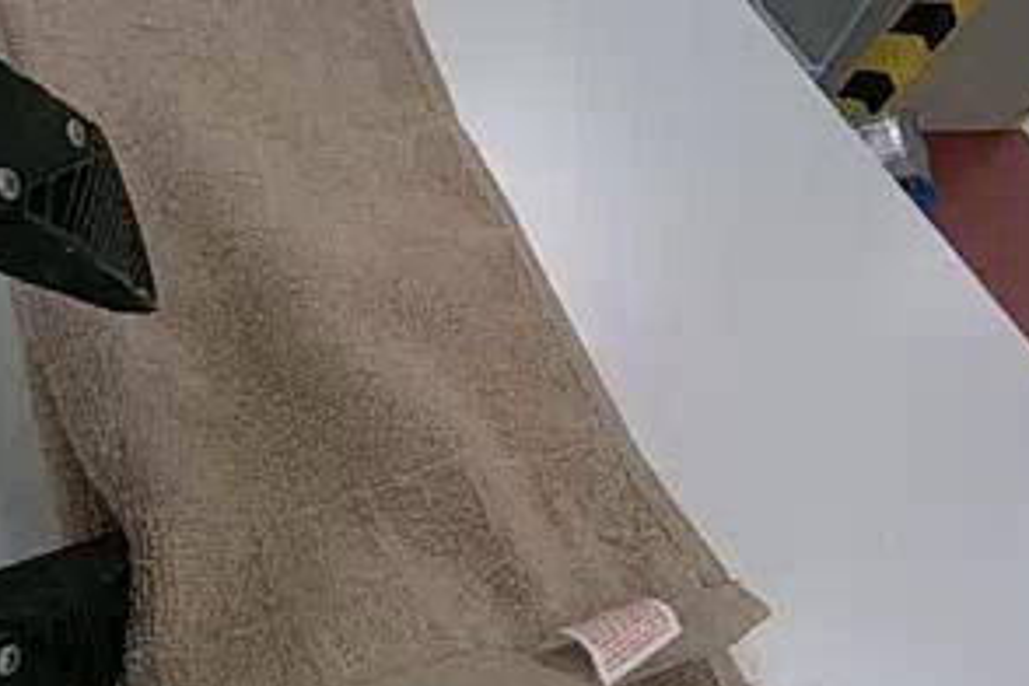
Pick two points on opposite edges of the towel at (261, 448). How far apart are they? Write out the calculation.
Actual span ≈ 17.1 cm
Edge pixels: (60, 496), (592, 371)
Span in pixels = √((592 − 60)² + (496 − 371)²) = 546 px
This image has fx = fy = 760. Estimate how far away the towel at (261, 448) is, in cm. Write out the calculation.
Depth = focal length × actual span / span in pixels = 760 × 17.1 / 546 = 23.8 cm
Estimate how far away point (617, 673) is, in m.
0.195
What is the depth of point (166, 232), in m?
0.251
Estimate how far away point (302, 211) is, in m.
0.266
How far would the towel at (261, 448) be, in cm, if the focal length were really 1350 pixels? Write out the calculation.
Depth = focal length × actual span / span in pixels = 1350 × 17.1 / 546 = 42.3 cm
